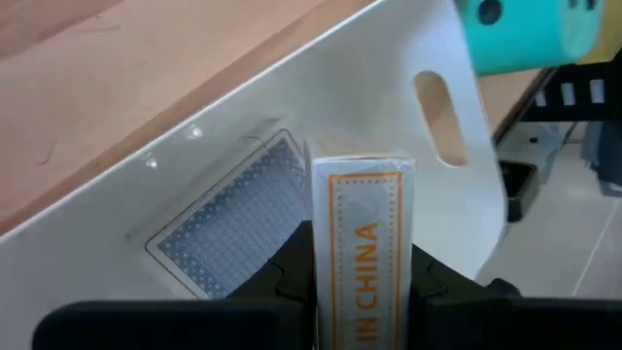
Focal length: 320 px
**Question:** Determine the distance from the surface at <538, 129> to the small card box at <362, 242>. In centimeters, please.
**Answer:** 275.4 centimeters

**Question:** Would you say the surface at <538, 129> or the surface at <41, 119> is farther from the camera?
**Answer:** the surface at <538, 129>

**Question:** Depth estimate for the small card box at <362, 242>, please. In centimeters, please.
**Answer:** 6.3 centimeters

